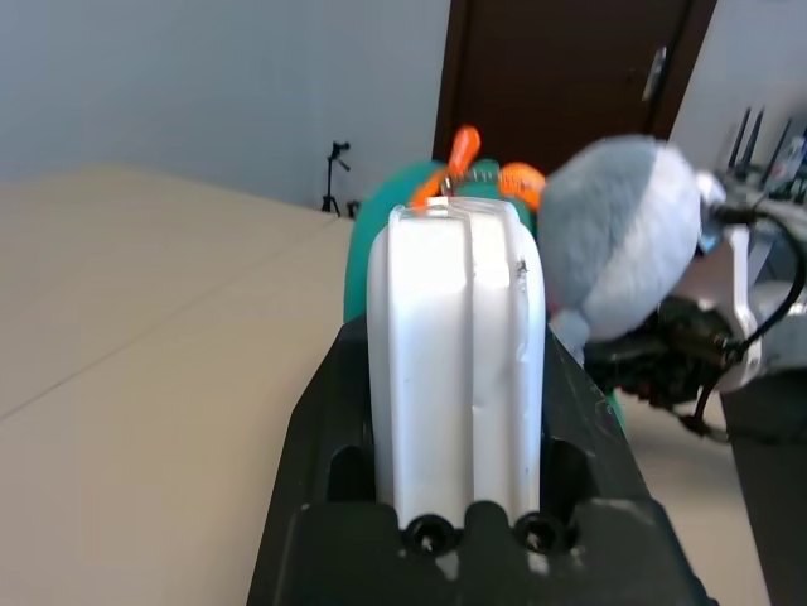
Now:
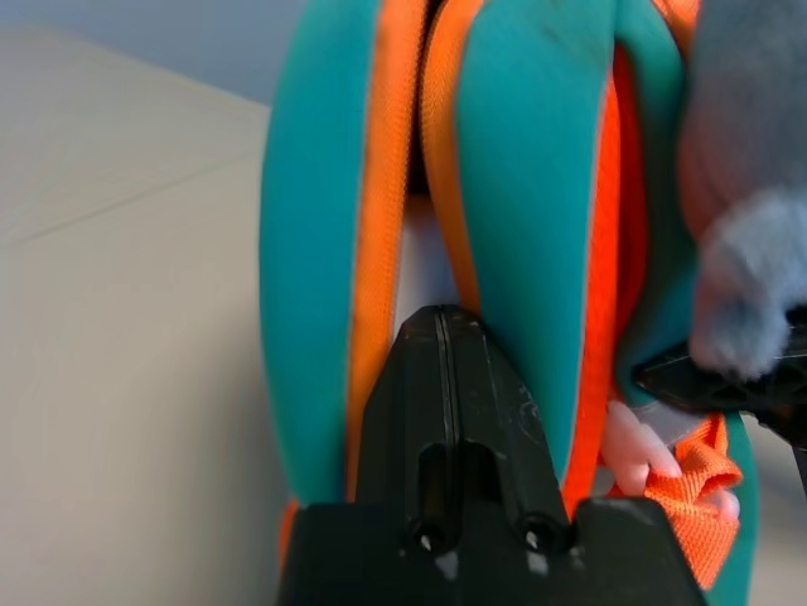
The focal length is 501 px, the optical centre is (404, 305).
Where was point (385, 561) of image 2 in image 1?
on the gripper
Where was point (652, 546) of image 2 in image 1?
on the gripper
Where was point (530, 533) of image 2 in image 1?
on the gripper
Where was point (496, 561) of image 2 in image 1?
on the gripper
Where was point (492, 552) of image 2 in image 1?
on the gripper
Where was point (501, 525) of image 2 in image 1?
on the gripper
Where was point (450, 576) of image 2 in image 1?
on the gripper
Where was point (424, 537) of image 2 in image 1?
on the gripper
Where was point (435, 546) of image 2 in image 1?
on the gripper
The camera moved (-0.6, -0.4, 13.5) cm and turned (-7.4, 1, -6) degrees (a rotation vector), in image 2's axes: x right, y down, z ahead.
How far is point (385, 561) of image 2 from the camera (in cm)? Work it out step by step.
Match in image 1: it moves with the camera, so can't triangulate
Depth ~ 5.7 cm
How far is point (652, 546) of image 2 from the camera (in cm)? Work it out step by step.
Match in image 1: it moves with the camera, so can't triangulate
Depth ~ 5.9 cm
